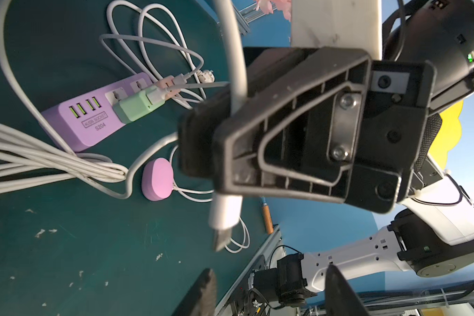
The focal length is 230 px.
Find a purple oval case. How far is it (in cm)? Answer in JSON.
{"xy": [157, 178], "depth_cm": 33.1}
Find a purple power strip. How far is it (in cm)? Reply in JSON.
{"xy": [93, 123], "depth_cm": 25.5}
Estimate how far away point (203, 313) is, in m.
0.073
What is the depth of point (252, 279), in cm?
52.5
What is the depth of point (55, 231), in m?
0.223
